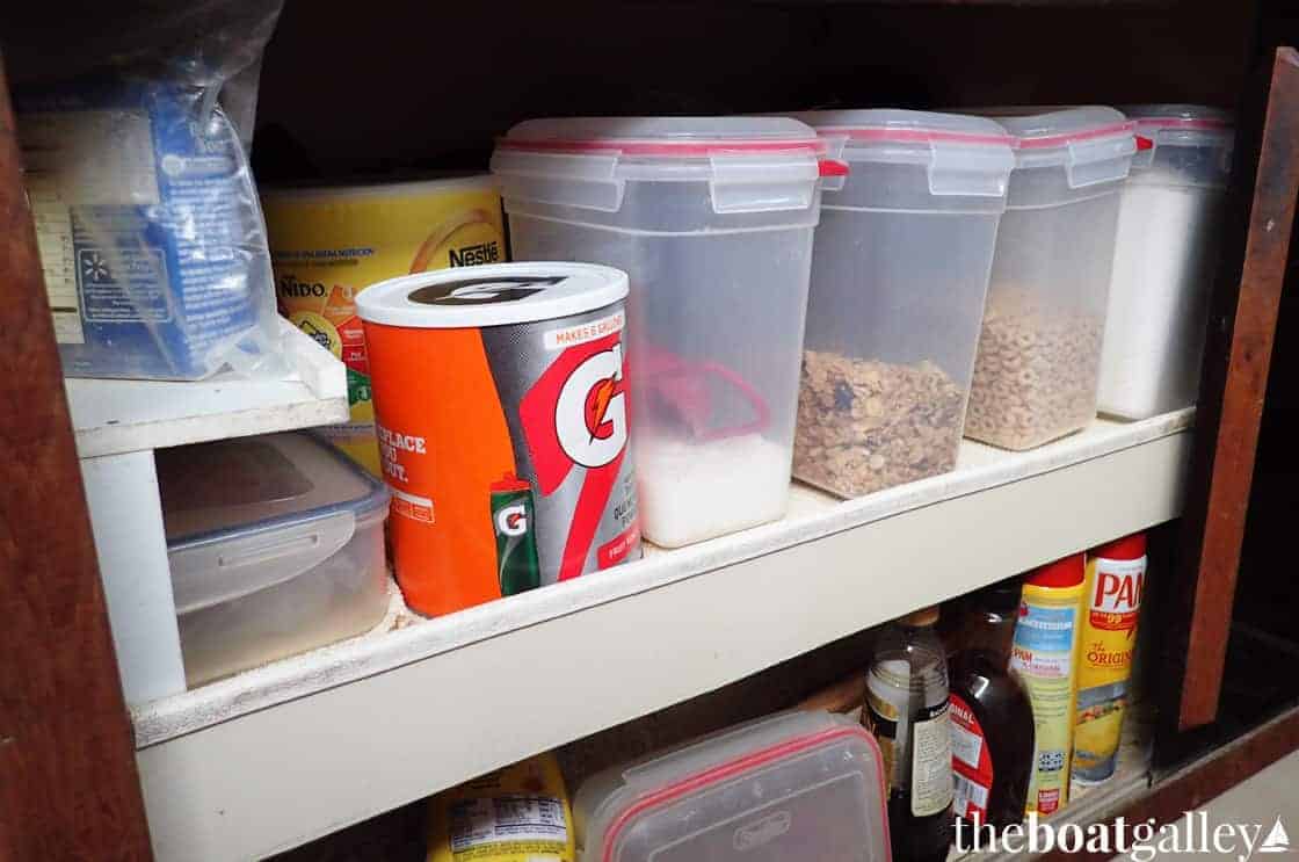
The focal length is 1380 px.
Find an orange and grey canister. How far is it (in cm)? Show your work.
Position in the image: (503, 427)
Edge pixels: (500, 266), (506, 593)
Size in pixels = sqrt((506 - 500)^2 + (593 - 266)^2) = 327 px
True size ≈ 16.7 cm
Depth = focal length * true size / size in pixels = 1380 * 16.7 / 327 = 70.5 cm
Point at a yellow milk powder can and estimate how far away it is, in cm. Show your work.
Position in the image: (369, 255)
Edge pixels: (320, 429), (432, 180)
Size in pixels = sqrt((432 - 320)^2 + (429 - 180)^2) = 273 px
True size ≈ 15.6 cm
Depth = focal length * true size / size in pixels = 1380 * 15.6 / 273 = 78.9 cm
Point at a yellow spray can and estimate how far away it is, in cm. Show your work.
Position in the image: (1050, 674)
Edge pixels: (1047, 811), (1056, 562)
Size in pixels = sqrt((1056 - 1047)^2 + (811 - 562)^2) = 249 px
True size ≈ 18.3 cm
Depth = focal length * true size / size in pixels = 1380 * 18.3 / 249 = 101.4 cm
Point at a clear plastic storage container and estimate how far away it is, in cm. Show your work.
Position in the image: (688, 289)
Edge pixels: (640, 121), (754, 523)
Size in pixels = sqrt((754 - 640)^2 + (523 - 121)^2) = 418 px
True size ≈ 23.7 cm
Depth = focal length * true size / size in pixels = 1380 * 23.7 / 418 = 78.2 cm
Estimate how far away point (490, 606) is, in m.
0.709
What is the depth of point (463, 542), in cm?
71.0
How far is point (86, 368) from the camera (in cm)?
66.8
